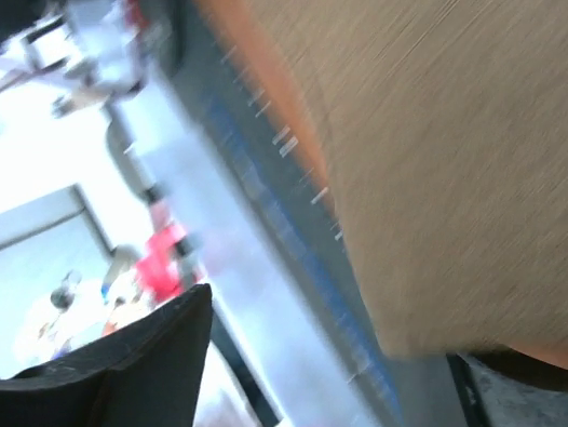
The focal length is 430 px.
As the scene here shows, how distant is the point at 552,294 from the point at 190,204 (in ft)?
1.561

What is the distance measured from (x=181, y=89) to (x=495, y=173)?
0.289 m

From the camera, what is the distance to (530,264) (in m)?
0.101

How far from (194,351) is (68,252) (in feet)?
8.148

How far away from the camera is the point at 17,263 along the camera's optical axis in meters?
2.298

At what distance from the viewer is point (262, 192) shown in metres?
0.289

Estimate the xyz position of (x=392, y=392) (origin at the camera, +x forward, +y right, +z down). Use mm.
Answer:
(245, 65, 107)

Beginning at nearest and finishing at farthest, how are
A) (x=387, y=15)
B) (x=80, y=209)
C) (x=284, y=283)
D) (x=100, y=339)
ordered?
1. (x=100, y=339)
2. (x=387, y=15)
3. (x=284, y=283)
4. (x=80, y=209)

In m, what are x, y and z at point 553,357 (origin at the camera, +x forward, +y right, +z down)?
(0.100, 0.067, 0.035)

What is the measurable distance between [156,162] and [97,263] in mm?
1918

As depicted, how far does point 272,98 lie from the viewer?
224mm

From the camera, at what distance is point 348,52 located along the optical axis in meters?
0.151

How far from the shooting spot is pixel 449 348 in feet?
0.276

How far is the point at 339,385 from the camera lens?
329 millimetres

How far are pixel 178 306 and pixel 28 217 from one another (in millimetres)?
2576

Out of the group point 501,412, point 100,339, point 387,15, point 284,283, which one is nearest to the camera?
point 501,412

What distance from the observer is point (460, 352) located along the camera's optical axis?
0.081 metres

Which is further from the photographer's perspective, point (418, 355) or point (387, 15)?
point (387, 15)

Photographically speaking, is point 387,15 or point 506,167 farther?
point 387,15

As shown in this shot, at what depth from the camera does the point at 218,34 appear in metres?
0.248

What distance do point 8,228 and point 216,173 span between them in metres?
2.398

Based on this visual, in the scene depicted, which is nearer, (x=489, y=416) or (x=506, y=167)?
(x=489, y=416)

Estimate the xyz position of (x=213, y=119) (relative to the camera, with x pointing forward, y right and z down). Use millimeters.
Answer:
(313, -51, -68)
